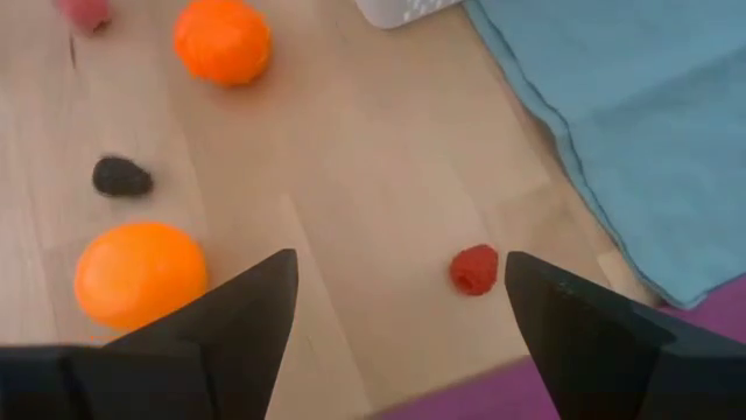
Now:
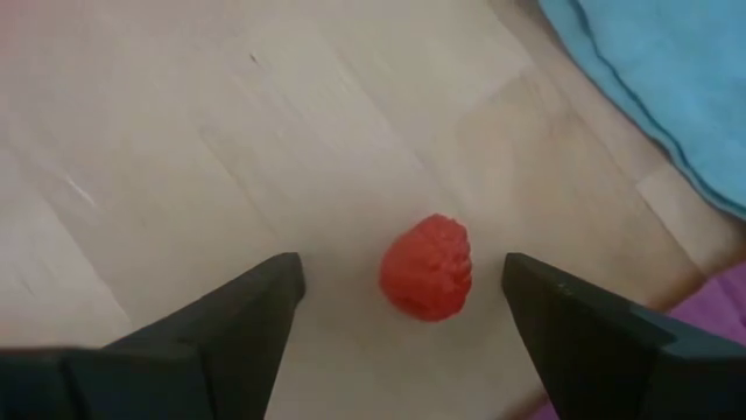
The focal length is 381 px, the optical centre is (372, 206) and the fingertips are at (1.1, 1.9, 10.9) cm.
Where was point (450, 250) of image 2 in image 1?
[488, 260]
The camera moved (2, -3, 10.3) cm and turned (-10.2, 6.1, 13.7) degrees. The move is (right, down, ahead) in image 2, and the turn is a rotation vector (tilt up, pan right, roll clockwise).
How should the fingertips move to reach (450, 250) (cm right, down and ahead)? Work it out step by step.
Same point in image 1: (488, 260)
Lens distortion: small
Without the rotation = (488, 260) rotated by (10.2, -6.1, -13.7) degrees = (446, 169)
Parallax in y = 169 − 250 = -81 px
Pixels from centre = 169 − 206 = -37 px
Depth = (focal length × move down − pixels from centre × move ahead) ÷ parallax = (381 × (-3) − (-37) × 10.3) ÷ (-81) = (-1143 − (-381.1)) ÷ (-81) = -761.9 ÷ (-81) = 9.4 cm
Right of the camera = (x − centre x) × depth ÷ focal length = (450 − 372) × 9.4 ÷ 381 = 1.9 cm
Down from the camera = (y − centre y) × depth ÷ focal length = (250 − 206) × 9.4 ÷ 381 = 1.1 cm
From the fingertips = (right, down, depth) − fingertips = (1.9, 1.1, 9.4) − (1.1, 1.9, 10.9) = (0.8, -0.8, -1.5) cm
Between the fingers? maybe
